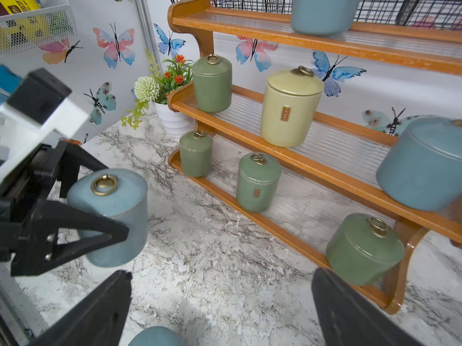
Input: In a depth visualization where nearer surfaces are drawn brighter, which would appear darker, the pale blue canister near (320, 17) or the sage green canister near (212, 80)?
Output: the sage green canister
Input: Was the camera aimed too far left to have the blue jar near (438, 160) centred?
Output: yes
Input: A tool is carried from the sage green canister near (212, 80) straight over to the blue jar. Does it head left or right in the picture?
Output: right
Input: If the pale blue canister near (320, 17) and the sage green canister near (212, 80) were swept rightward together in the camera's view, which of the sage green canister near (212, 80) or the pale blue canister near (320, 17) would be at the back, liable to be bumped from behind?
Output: the sage green canister
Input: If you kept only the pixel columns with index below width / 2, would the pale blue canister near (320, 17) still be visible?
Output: no
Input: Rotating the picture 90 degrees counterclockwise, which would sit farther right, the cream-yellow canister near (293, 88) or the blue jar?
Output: the blue jar
